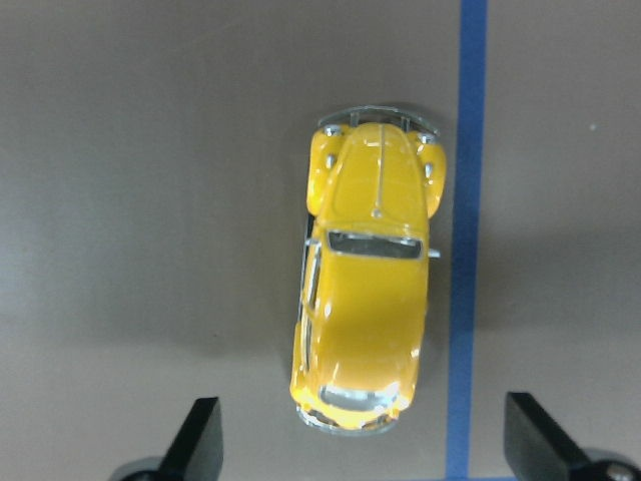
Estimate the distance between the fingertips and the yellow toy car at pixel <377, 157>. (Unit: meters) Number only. 0.086
